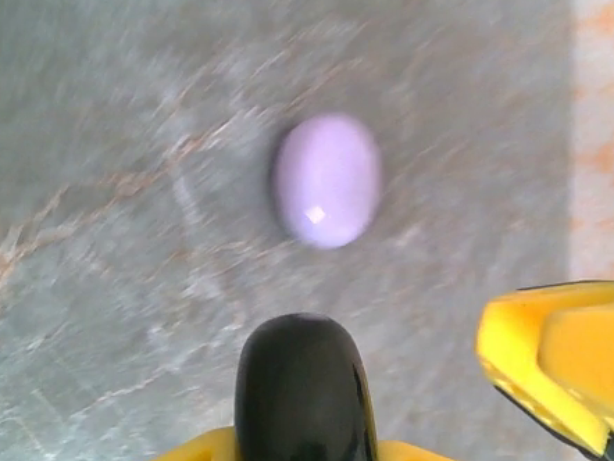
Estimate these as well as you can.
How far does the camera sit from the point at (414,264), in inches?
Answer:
11.5
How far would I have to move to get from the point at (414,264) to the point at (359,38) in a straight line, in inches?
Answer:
4.7
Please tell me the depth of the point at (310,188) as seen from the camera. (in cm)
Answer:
18.9
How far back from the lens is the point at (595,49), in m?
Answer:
0.583
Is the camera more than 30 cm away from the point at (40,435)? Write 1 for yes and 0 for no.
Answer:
0
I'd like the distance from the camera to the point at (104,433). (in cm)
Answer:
14.9
